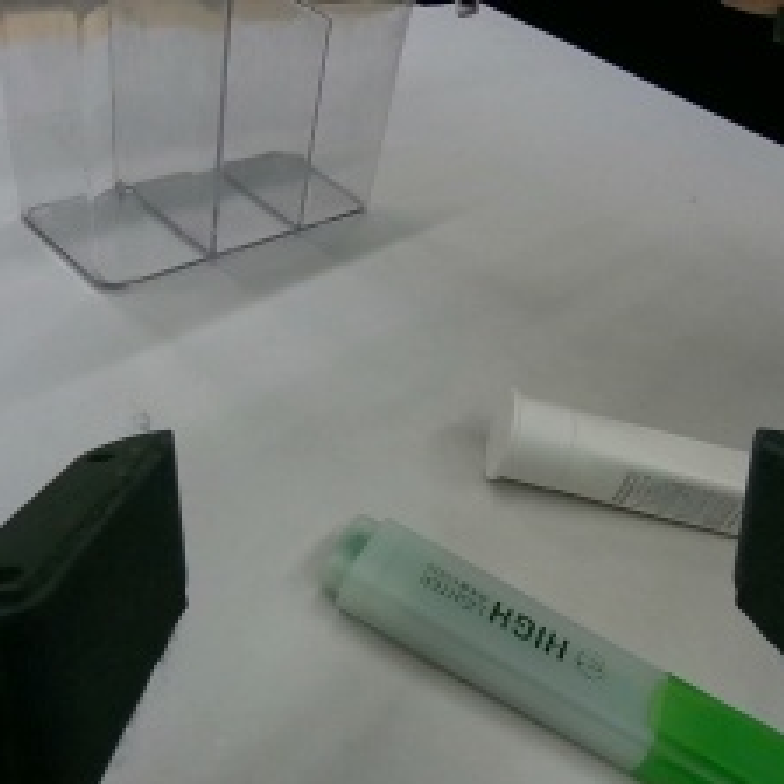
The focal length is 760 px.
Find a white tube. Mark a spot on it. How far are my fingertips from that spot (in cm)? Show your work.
Where the fingertips would meet: pixel (466, 471), depth ≈ 11.4 cm
White tube: pixel (645, 470), depth ≈ 21.2 cm
Ahead = object depth − fingertip depth = 21.2 − 11.4 = 9.8 cm
Right of the fingertips ≈ 5.8 cm
Down from the fingertips ≈ 0.6 cm
Distance = √(ahead² + right² + down²) = √(9.8² + 5.8² + 0.6²) = 11.4 cm
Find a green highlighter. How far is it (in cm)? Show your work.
Location: (635, 715)
Edges: (559, 731), (609, 642)
Apparent size = √((609 − 559)² + (731 − 642)²) = 102 px
Actual size ≈ 2.3 cm
Depth = focal length × actual size ÷ apparent size = 760 × 2.3 ÷ 102 = 17.1 cm
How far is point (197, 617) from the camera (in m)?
0.172
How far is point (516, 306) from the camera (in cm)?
29.8
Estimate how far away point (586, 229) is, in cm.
36.1
